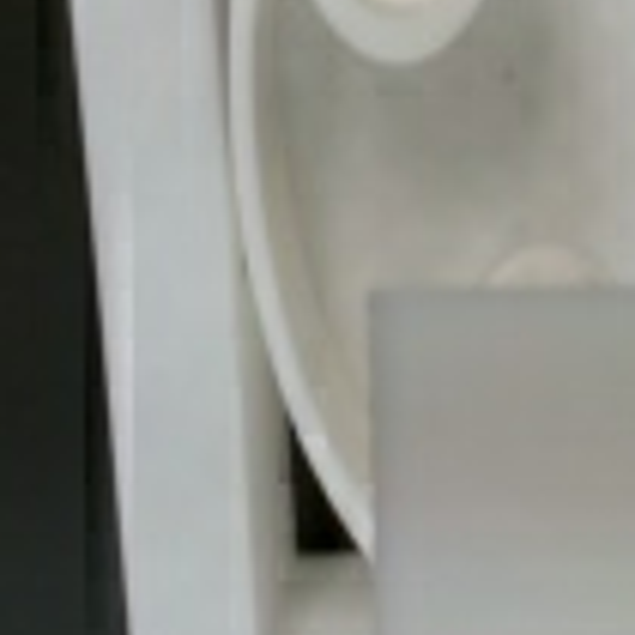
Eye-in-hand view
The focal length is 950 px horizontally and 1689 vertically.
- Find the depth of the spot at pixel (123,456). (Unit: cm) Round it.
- About 15 centimeters
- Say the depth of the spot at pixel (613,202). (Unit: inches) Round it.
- About 6 inches
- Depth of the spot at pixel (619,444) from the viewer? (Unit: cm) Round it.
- About 7 centimeters
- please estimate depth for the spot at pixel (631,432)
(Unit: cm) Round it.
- About 7 centimeters
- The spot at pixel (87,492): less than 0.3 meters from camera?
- Yes
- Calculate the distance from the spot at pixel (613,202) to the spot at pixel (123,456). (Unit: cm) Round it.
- About 8 centimeters
